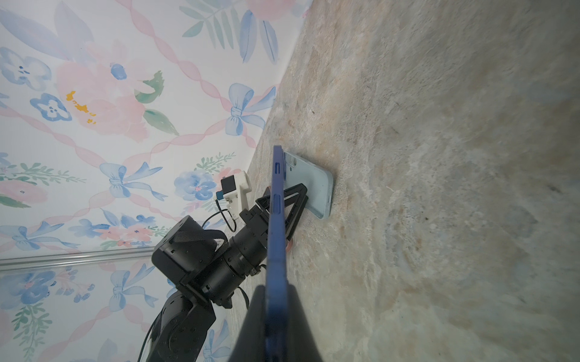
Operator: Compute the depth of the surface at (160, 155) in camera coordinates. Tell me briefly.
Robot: Depth: 58.0 centimeters.
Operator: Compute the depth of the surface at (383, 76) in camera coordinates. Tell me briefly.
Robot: Depth: 24.2 centimeters.
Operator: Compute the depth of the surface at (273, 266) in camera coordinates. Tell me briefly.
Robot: Depth: 7.9 centimeters.
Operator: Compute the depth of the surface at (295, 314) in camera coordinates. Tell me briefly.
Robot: Depth: 7.2 centimeters.
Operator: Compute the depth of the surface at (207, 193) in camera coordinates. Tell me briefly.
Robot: Depth: 74.0 centimeters.
